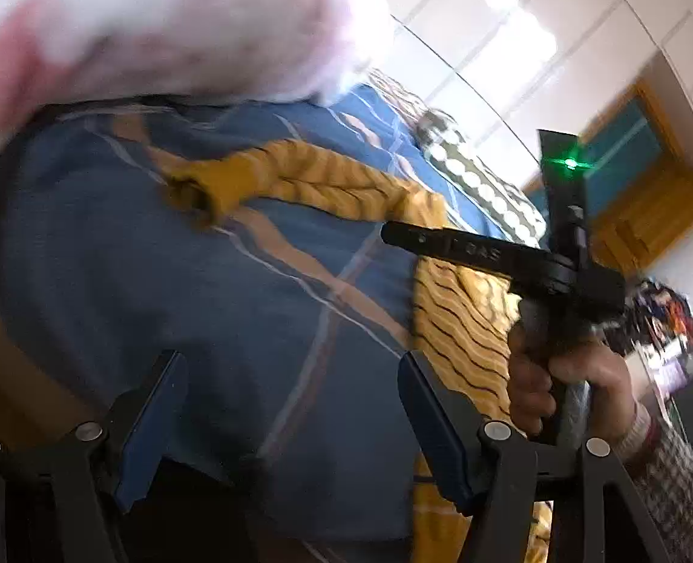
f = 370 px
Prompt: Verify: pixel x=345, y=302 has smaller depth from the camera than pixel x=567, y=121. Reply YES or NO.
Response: YES

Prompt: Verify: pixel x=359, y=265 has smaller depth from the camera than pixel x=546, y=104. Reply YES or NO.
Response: YES

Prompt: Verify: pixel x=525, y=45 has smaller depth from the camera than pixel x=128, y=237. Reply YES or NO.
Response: NO

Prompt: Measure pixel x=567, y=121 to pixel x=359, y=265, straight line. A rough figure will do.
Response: 2461 millimetres

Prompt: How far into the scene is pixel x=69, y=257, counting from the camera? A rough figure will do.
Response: 147 millimetres

